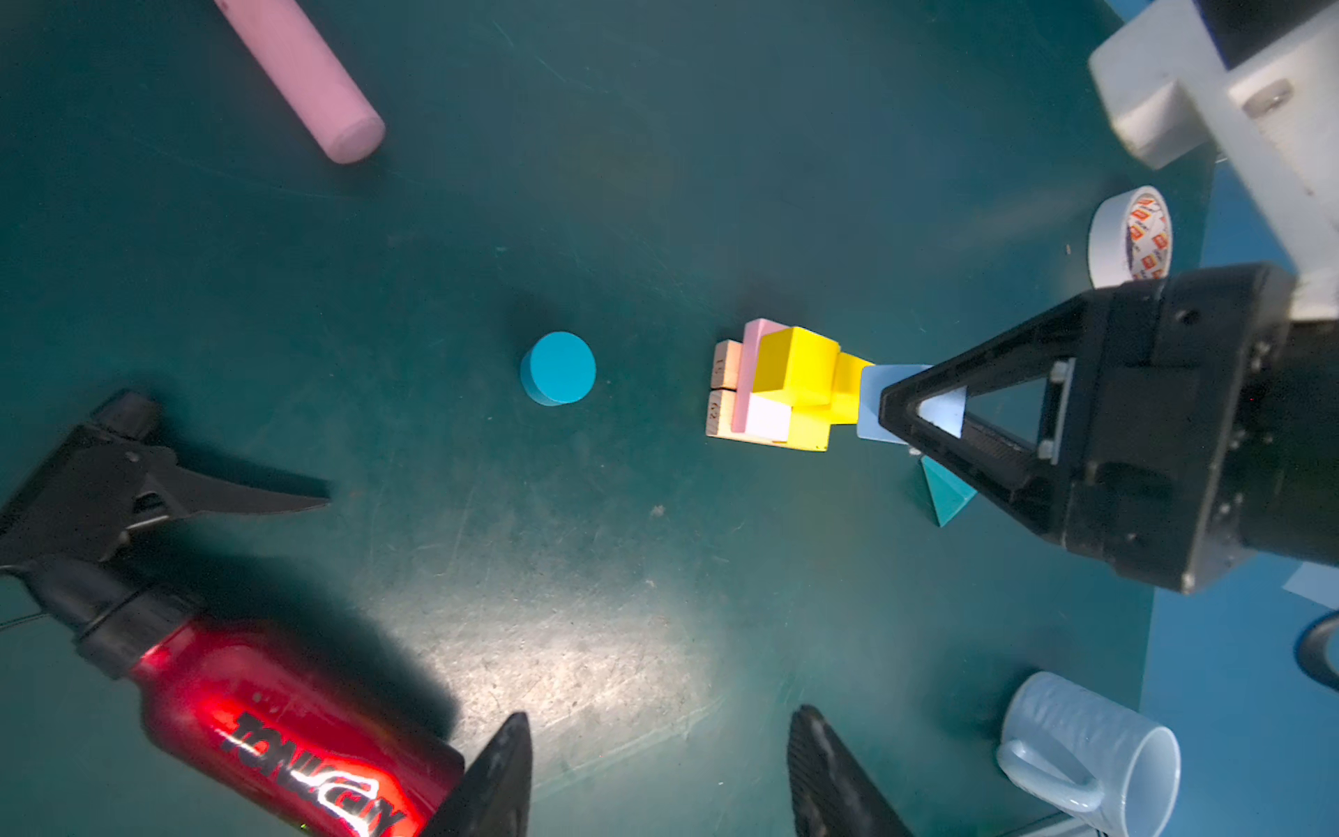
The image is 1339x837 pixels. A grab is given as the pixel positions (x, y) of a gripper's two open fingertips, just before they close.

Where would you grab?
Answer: [[528, 320], [575, 423]]

